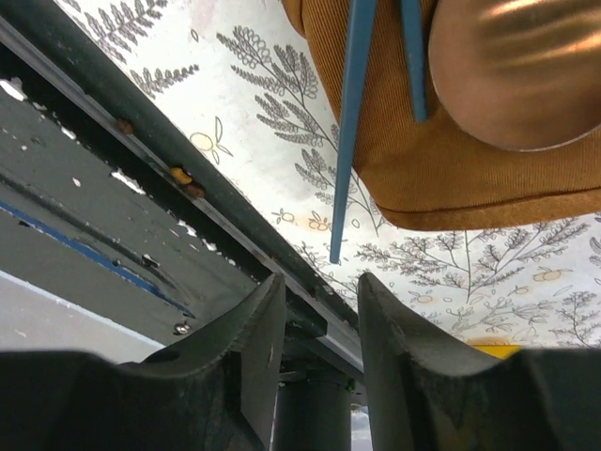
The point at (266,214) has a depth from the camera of 0.183m.
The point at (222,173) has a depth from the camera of 0.163m.
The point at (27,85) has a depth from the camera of 0.140m.
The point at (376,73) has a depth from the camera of 0.110m.
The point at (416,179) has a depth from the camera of 0.127m.
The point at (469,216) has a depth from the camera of 0.123m.
